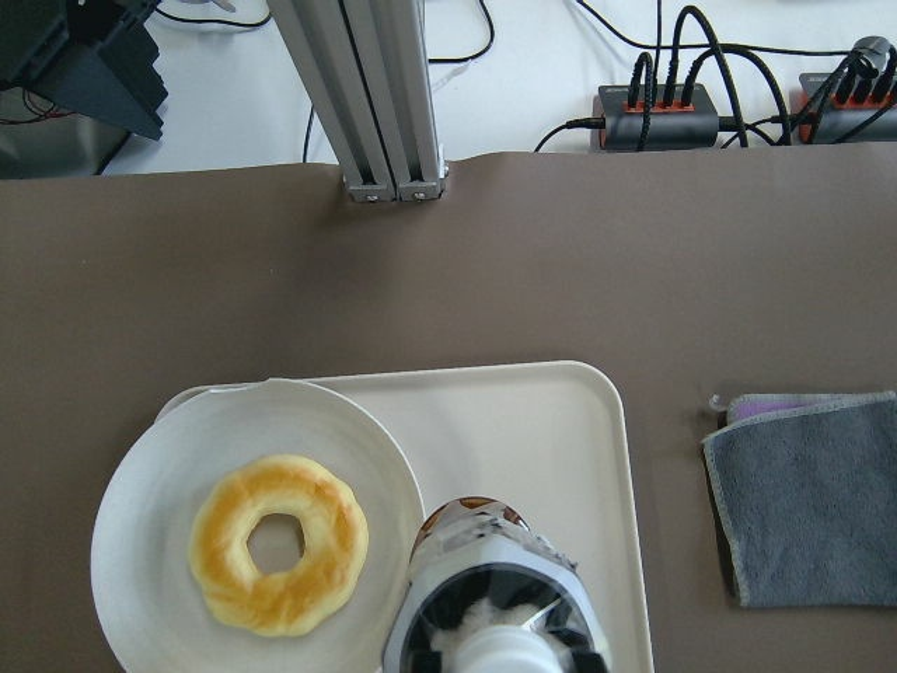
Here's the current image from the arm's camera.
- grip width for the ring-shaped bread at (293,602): 10.0 cm
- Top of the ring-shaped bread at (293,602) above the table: 3.8 cm
